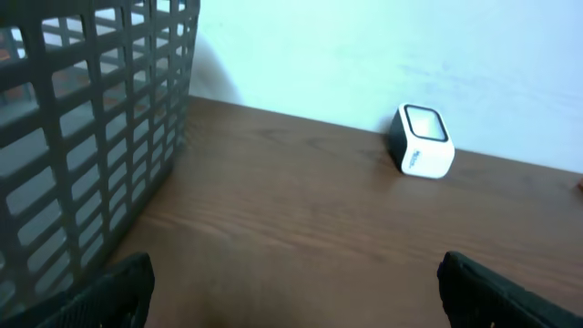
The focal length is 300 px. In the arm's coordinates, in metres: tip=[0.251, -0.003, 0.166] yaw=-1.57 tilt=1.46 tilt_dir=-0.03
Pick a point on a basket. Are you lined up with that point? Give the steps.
Basket: at (96, 54)
Going straight down, the gripper lands: below the picture
Gap right in the picture ~ -0.117 m
Gap up in the picture ~ 0.109 m
Picture right, in the arm's axes = (cos(yaw), sin(yaw)) = (cos(-1.57), sin(-1.57)) = (0.001, -1.000)
Picture up, in the arm's axes = (-sin(yaw), cos(yaw)) = (1.000, 0.001)
Move = gap right * picture right + gap up * picture up = -0.117 * (0.001, -1.000) + 0.109 * (1.000, 0.001) = (0.109, 0.117) m
New position = tip + move = (0.251, -0.003) + (0.109, 0.117) = (0.360, 0.114) m
Distance to move = sqrt(0.109**2 + 0.117**2) = 0.160 m
Lined up (within 0.02 m)? 0.160 >= 0.02, so no
